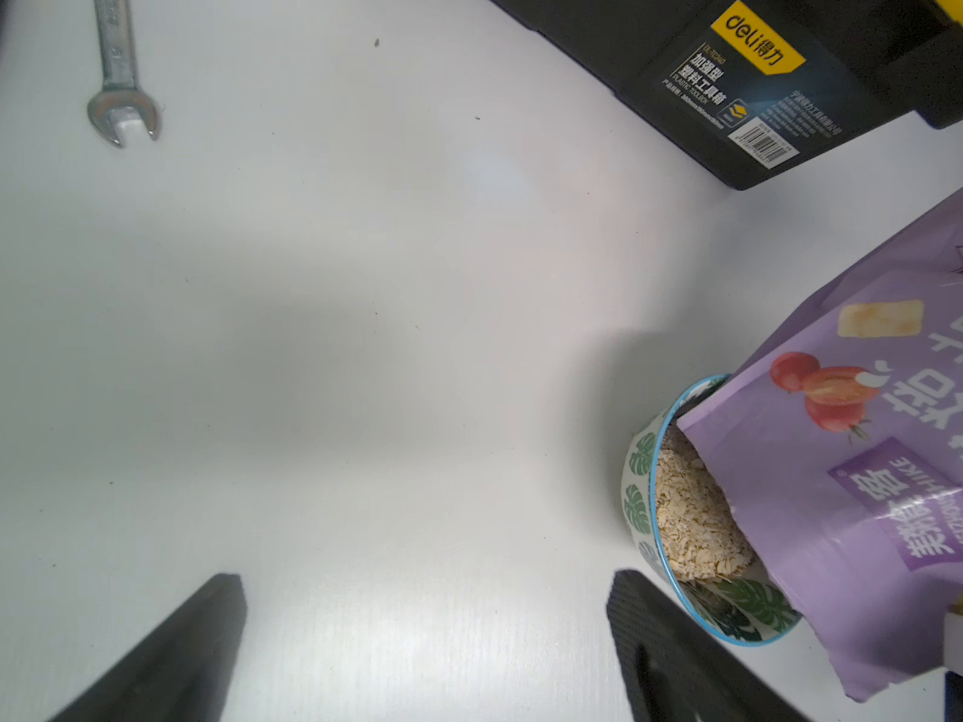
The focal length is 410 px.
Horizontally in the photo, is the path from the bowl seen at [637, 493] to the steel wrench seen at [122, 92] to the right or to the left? Left
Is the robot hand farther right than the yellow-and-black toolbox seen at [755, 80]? No
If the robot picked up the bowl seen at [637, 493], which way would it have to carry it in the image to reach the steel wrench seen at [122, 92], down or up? Up
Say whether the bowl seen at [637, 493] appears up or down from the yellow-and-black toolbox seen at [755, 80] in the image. Down
